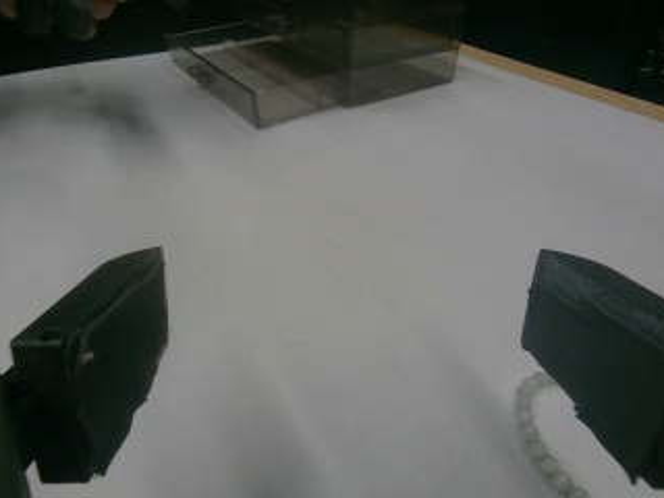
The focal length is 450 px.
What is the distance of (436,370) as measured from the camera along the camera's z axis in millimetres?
190

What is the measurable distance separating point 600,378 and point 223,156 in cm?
29.8

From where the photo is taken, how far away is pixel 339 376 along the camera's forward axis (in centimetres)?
18.7

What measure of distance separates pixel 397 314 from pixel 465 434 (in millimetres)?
62

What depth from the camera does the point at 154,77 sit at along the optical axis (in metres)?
0.464

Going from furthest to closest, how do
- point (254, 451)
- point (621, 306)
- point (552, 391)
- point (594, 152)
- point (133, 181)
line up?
point (594, 152)
point (133, 181)
point (552, 391)
point (254, 451)
point (621, 306)

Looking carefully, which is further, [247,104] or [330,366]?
[247,104]

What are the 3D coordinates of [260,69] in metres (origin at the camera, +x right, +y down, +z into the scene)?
(-0.078, -0.194, 0.483)

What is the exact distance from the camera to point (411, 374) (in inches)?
7.42

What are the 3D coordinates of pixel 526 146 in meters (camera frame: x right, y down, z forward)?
(0.146, -0.078, 0.353)

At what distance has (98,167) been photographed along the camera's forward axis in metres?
0.317

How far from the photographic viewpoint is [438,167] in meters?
0.325

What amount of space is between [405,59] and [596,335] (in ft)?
1.256

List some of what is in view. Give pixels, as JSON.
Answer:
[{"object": "bracelet", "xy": [538, 436]}]

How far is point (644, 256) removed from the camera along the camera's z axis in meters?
0.253

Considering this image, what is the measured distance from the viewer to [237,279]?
22.9 centimetres

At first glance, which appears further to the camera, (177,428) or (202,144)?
(202,144)

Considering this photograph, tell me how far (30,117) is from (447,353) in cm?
40.7
